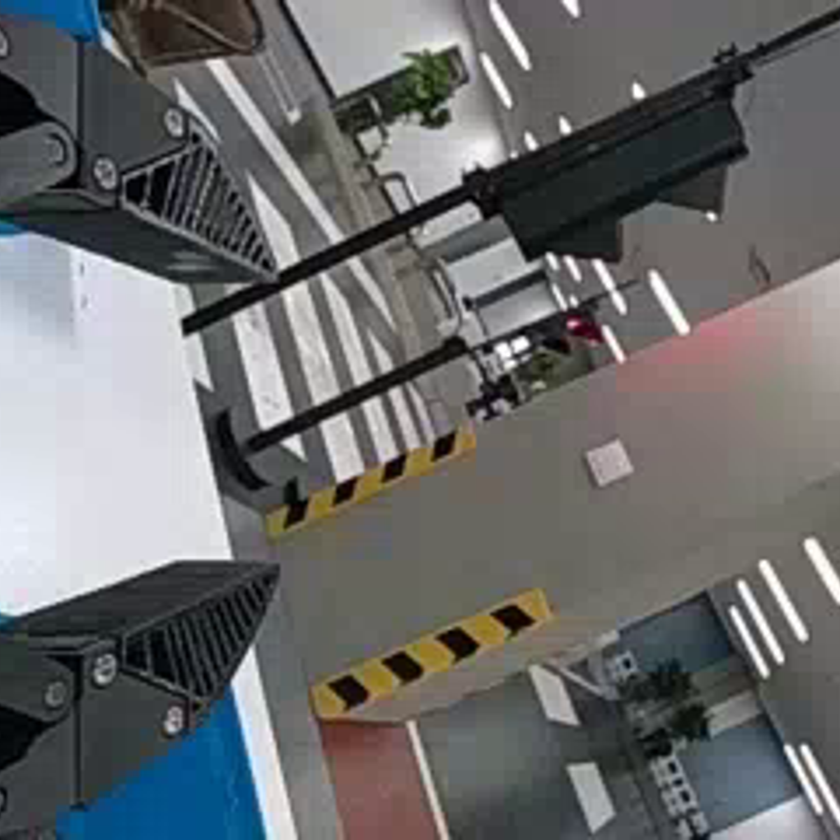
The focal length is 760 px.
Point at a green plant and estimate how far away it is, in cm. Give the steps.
Location: (428, 78)
Endpoints: (418, 122), (431, 54)
Size in the image = √((431 - 418)² + (122 - 54)²) = 69 px
Physical size ≈ 65.0 cm
Depth = focal length · physical size / size in the image = 760 · 65.0 / 69 = 715.9 cm
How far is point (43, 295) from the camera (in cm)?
51.6
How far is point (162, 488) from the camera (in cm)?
56.1
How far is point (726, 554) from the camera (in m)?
2.61
